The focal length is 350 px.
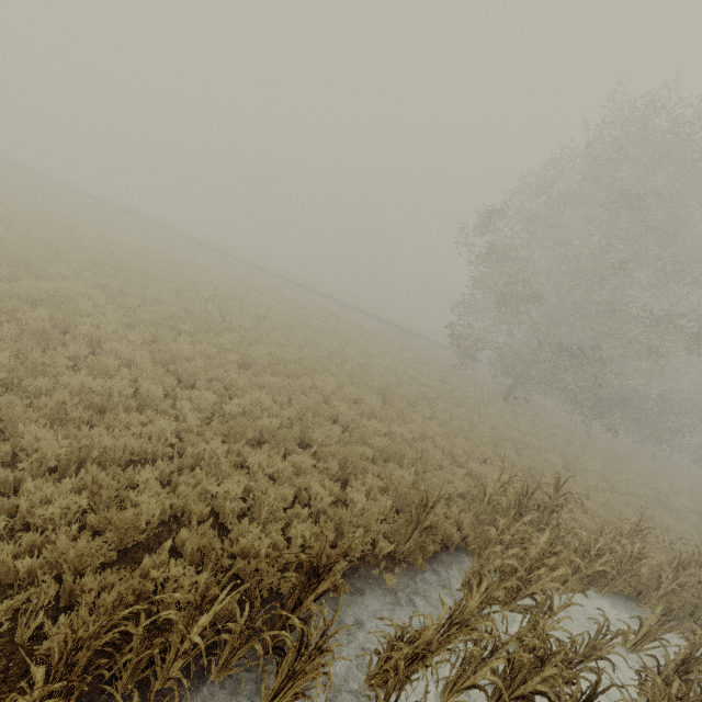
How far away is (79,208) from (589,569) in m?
33.9

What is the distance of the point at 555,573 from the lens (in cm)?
584

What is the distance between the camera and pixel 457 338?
25.0 meters

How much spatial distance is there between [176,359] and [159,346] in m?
1.49

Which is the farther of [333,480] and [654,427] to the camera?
[654,427]

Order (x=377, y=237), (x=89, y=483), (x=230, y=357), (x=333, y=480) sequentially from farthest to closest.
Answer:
(x=377, y=237)
(x=230, y=357)
(x=333, y=480)
(x=89, y=483)

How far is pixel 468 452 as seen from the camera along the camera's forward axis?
1195cm

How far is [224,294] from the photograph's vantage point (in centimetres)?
1886

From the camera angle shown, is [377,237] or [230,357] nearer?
[230,357]

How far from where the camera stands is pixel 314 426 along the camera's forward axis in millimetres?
8953

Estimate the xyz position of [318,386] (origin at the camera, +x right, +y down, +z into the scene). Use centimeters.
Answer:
(-107, 118, 1159)

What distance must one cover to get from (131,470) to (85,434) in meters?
0.83

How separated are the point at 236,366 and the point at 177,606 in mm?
6877

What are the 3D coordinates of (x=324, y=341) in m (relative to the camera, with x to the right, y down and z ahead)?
(-1.41, -0.49, 18.39)

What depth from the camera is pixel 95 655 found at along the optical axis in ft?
11.2

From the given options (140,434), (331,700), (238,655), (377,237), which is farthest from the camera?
(377,237)

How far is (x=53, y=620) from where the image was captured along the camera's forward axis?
3.53 metres

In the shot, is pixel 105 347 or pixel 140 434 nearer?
pixel 140 434

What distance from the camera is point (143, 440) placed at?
5816 mm

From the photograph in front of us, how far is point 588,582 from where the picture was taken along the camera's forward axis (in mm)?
7551
